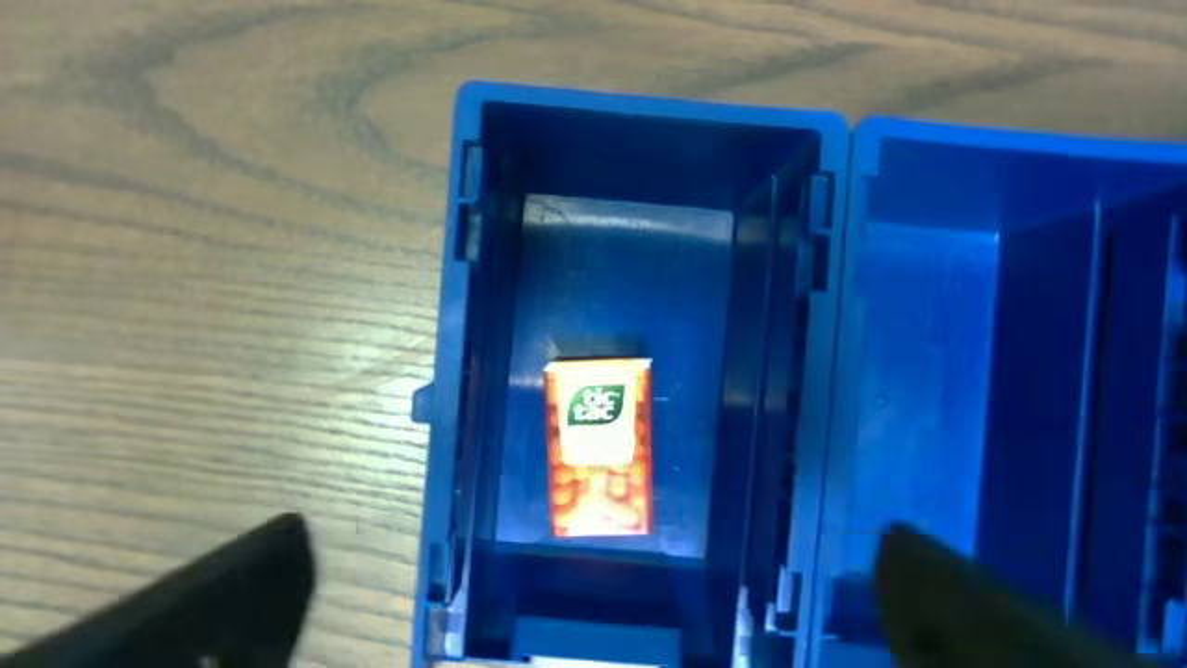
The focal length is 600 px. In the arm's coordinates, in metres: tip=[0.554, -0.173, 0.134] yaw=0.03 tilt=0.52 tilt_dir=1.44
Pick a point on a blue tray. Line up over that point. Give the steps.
Blue tray: pixel (893, 288)
Where the gripper would land: (572, 453)
Offset right in the image ≈ 0.121 m
Offset up in the image ≈ 0.061 m
Image right, in the arm's axes = (cos(yaw), sin(yaw)) = (cos(0.03), sin(0.03)) = (1.000, 0.030)
Image up, in the arm's axes = (-sin(yaw), cos(yaw)) = (-0.030, 1.000)
Move = offset right * image right + offset up * image up = 0.121 * (1.000, 0.030) + 0.061 * (-0.030, 1.000) = (0.119, 0.065) m
Target = tip + move = (0.554, -0.173) + (0.119, 0.065) = (0.673, -0.108) m
Length of the move = sqrt(0.119^2 + 0.065^2) = 0.136 m
Lined up already (within 0.02 m)? 0.136 >= 0.02, so no
